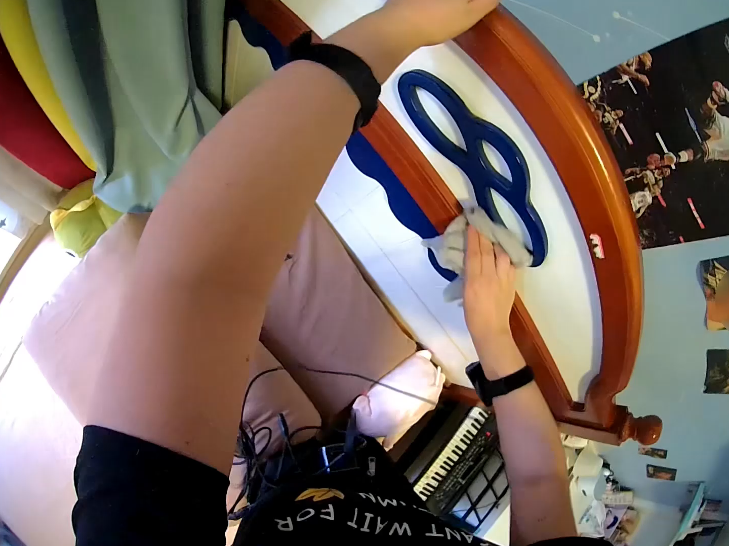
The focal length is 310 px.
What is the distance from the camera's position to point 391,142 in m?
0.406

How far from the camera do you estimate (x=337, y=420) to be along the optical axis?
2.409ft

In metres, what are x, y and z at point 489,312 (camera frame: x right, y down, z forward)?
(0.159, 0.051, 0.374)

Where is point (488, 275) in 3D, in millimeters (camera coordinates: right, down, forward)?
(157, 3, 374)

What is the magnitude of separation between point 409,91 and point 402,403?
68.9cm

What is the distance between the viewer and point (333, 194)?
70.2 cm

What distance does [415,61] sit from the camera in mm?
301

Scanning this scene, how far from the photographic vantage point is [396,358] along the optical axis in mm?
813

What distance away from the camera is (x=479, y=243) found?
1.265ft

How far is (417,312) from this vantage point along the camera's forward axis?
77.9 cm

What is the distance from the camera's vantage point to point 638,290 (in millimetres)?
257

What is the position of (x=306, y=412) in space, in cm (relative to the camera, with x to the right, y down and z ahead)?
(-13.8, 32.2, 66.3)

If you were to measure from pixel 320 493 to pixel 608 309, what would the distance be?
1.270 feet

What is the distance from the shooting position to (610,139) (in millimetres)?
297

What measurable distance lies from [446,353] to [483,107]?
67.1 cm
